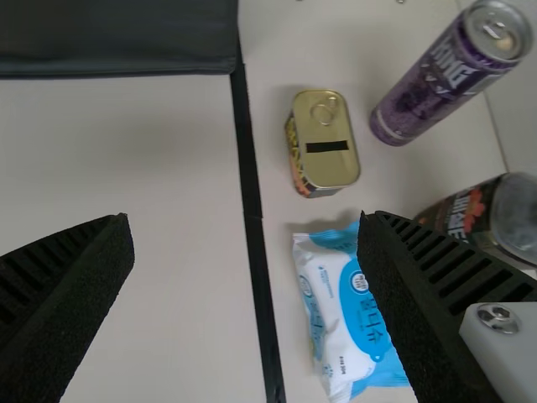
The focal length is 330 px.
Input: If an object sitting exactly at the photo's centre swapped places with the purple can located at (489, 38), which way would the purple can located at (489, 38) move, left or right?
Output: Left.
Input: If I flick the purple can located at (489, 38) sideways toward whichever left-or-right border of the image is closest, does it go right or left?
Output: Right.
